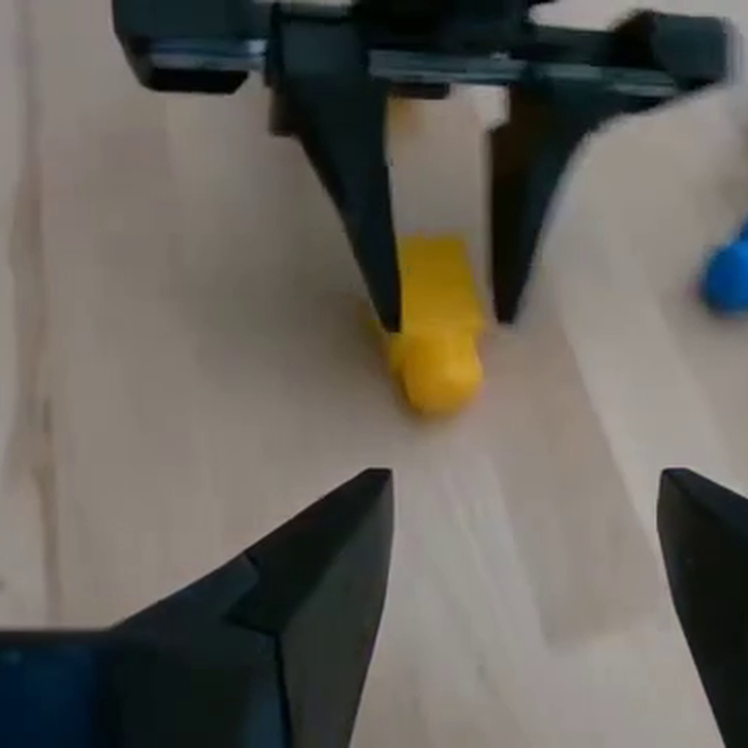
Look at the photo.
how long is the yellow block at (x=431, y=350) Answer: 0.064 metres.
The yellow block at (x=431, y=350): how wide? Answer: 0.027 metres.
